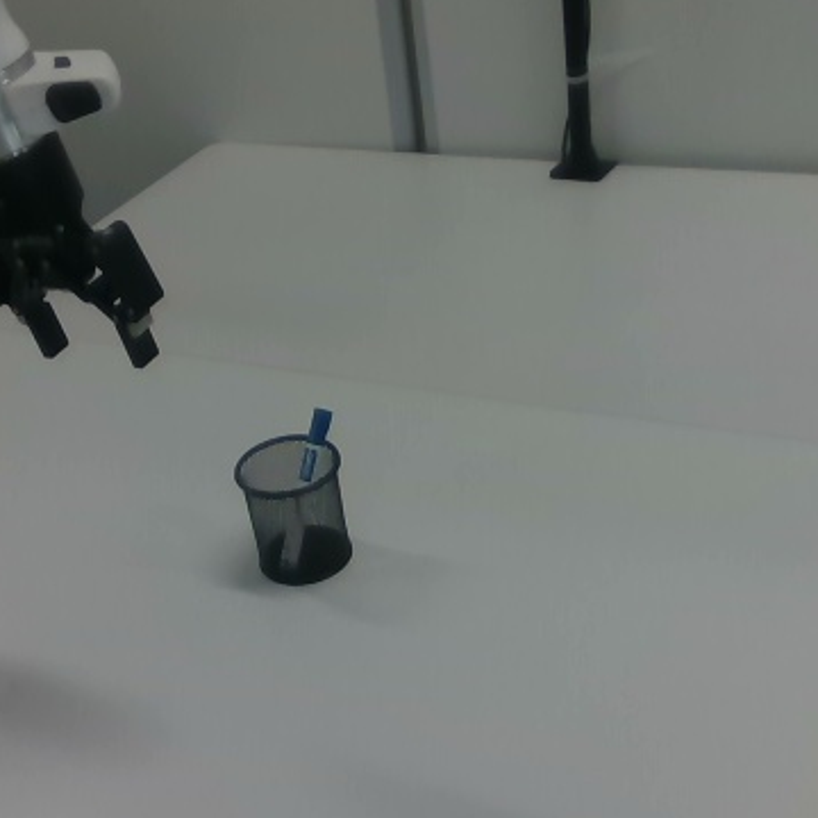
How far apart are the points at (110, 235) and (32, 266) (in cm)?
8.0
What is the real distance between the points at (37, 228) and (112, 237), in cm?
4.8
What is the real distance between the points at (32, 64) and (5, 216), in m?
0.096
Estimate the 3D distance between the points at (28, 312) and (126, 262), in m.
0.125
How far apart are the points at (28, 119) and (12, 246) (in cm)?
11.4
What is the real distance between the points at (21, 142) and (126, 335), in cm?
14.6
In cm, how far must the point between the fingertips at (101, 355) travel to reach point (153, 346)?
5.7
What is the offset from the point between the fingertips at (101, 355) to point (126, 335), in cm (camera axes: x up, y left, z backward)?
1.0, -2.7, 5.0
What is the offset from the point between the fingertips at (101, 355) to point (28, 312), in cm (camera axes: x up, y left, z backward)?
3.1, 5.2, -0.2
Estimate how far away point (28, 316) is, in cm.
98.6
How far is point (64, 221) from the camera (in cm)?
89.6
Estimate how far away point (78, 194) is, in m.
0.908
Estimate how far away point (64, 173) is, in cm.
89.3
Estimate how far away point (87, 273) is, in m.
0.928
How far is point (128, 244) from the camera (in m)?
0.900
